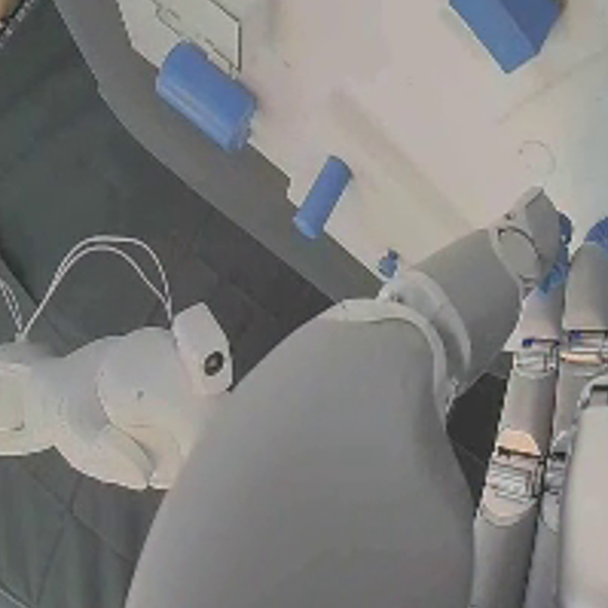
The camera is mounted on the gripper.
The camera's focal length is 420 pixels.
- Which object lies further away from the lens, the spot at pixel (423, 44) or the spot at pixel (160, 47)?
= spot at pixel (160, 47)
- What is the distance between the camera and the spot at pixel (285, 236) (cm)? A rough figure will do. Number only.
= 60
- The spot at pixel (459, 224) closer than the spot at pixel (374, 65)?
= No.
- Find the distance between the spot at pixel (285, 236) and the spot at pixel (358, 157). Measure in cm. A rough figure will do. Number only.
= 38
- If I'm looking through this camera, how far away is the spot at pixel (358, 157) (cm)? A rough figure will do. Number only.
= 22
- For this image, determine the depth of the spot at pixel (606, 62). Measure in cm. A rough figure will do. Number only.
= 9
